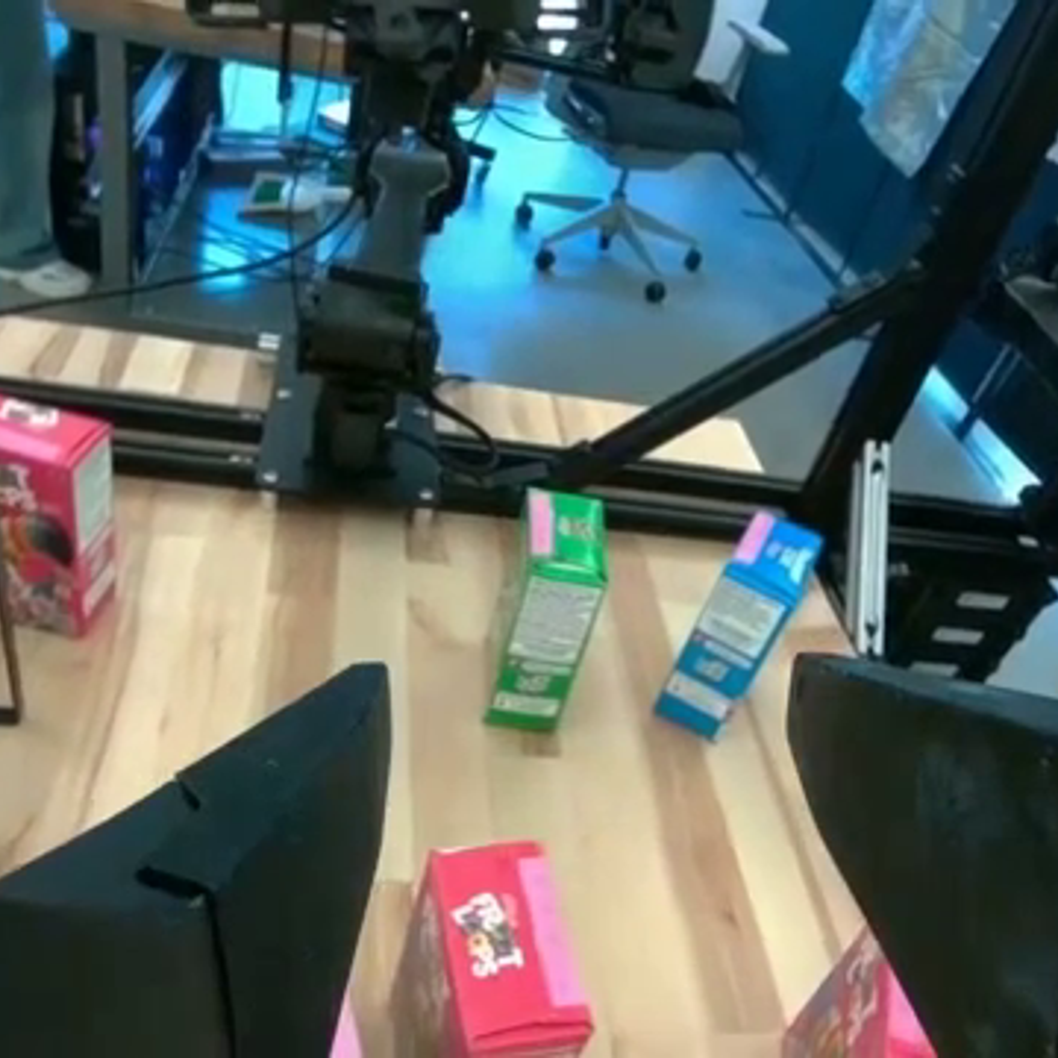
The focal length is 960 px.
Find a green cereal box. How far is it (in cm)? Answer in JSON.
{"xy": [553, 598], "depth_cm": 49.3}
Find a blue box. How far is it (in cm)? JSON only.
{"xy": [762, 586], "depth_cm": 52.0}
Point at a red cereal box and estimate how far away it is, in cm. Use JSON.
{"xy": [847, 1012], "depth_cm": 37.9}
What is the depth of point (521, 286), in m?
3.44
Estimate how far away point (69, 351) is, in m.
0.76
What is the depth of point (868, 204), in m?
4.09
